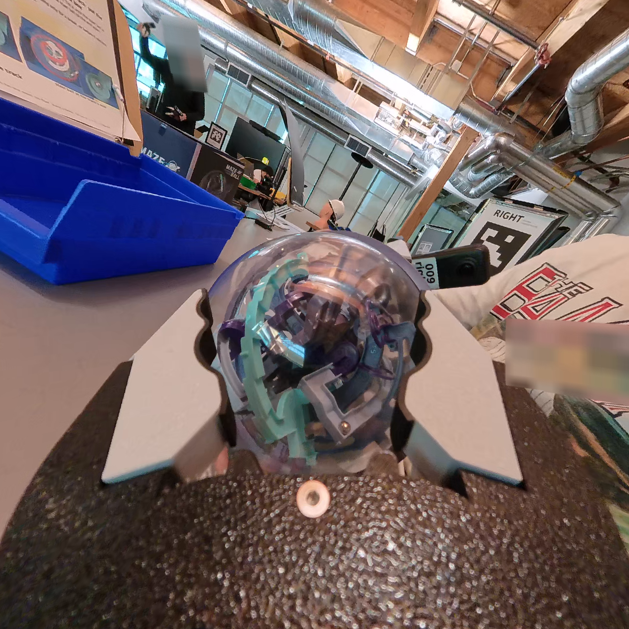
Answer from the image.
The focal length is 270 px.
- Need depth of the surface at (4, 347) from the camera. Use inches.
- 6.8 in
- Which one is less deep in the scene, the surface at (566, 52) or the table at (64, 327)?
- the table at (64, 327)
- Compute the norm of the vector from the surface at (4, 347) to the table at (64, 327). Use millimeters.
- 38 mm
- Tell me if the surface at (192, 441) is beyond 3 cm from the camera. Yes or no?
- yes
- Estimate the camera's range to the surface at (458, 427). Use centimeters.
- 6.7 cm
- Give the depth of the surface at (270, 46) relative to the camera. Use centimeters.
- 499.7 cm
